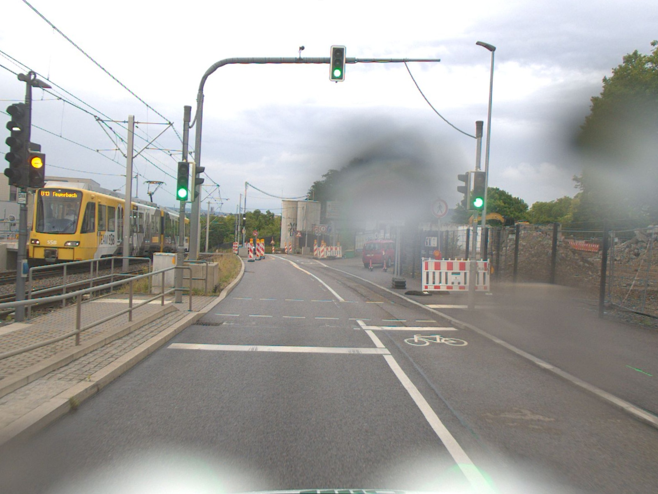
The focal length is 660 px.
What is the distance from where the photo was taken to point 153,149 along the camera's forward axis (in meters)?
33.8

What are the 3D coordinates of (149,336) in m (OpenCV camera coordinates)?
(-2.64, 1.25, 9.73)

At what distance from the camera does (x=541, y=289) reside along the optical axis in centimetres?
2161

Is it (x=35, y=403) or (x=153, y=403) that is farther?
(x=153, y=403)

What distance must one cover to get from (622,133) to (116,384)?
74.1 m

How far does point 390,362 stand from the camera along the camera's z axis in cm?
875

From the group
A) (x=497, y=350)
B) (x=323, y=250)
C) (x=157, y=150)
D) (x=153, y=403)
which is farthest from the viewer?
(x=323, y=250)

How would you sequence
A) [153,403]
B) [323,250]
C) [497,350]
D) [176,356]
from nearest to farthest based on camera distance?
[153,403]
[176,356]
[497,350]
[323,250]

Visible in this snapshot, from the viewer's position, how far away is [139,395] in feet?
21.4

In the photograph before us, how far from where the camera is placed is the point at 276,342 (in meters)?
10.2

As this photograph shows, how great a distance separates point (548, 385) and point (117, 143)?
1186 inches

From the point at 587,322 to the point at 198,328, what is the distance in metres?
7.63

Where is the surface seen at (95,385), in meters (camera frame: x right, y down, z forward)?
(-2.27, 1.29, 6.44)

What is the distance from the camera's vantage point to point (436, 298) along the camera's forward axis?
737 inches

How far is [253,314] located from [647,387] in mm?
8575

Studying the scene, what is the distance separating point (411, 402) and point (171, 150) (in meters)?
29.4

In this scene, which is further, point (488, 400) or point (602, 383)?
point (602, 383)

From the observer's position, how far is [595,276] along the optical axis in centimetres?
2411

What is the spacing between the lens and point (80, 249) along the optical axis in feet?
93.5

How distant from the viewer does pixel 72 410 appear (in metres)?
5.76

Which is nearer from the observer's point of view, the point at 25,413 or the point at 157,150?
the point at 25,413

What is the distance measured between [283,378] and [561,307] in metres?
11.0

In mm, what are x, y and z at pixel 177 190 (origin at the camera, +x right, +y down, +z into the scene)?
(-3516, -1238, 15305)
